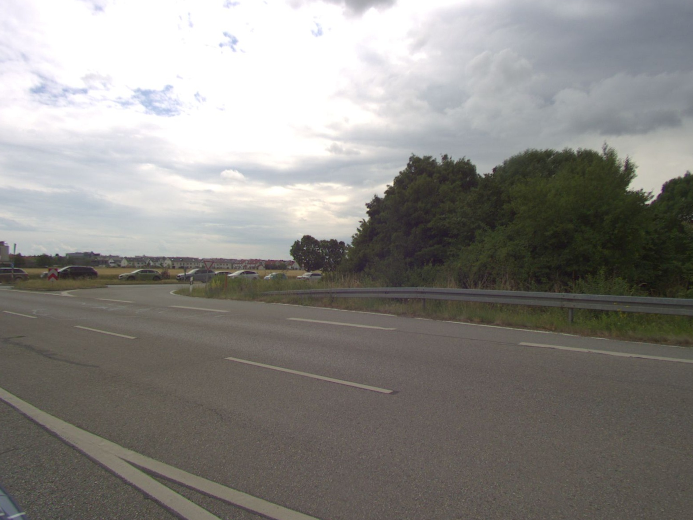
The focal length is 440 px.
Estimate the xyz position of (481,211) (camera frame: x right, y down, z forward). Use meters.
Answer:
(5.83, -2.02, 19.31)

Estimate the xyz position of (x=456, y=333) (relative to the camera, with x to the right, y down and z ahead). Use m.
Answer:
(2.26, 1.48, 9.21)

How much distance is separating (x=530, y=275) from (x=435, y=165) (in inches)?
683

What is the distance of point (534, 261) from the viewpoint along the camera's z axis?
15.7 meters

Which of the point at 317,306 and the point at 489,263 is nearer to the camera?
the point at 317,306

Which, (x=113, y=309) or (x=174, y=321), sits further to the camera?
(x=113, y=309)

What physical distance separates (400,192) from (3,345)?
22.8 metres

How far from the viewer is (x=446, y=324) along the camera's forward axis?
10761mm

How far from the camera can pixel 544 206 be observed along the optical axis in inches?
626

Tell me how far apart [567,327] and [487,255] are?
7158 millimetres

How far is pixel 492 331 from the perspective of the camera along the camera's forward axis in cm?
958

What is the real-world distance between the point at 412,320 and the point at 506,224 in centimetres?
960

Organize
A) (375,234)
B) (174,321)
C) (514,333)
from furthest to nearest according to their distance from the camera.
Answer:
(375,234), (174,321), (514,333)

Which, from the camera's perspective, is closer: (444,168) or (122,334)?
(122,334)

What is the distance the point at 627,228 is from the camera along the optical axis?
14446 mm

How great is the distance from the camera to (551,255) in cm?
1574

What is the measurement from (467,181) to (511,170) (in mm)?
3065

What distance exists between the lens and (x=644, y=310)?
29.3 ft

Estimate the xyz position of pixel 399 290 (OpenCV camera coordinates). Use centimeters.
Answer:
(157, 90, 1335)

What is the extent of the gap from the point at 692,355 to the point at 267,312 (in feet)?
33.0

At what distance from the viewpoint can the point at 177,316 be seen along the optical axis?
12.8m

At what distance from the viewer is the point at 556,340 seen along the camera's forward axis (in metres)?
8.53

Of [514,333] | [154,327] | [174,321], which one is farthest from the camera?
[174,321]
